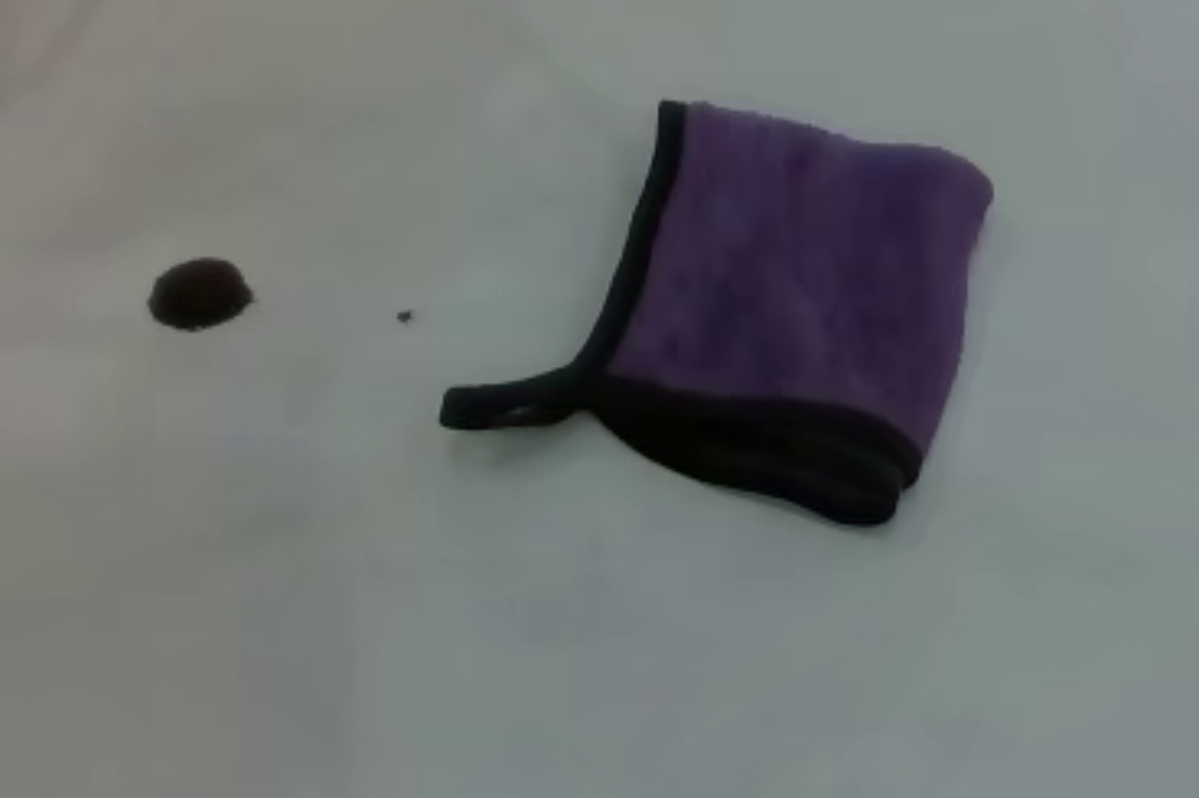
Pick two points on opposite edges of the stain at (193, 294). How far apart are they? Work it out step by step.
Physical size ≈ 2.8 cm
Edge pixels: (151, 294), (252, 294)
Apparent size = 252 - 151 = 101 px
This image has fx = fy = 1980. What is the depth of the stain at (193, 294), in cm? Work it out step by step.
Depth = focal length × physical size / apparent size = 1980 × 2.8 / 101 = 54.9 cm
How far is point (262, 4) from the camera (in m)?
0.638
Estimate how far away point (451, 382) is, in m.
0.566
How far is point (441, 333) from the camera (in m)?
0.575
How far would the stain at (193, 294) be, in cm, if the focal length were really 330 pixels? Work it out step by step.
Depth = focal length × physical size / apparent size = 330 × 2.8 / 101 = 9.1 cm
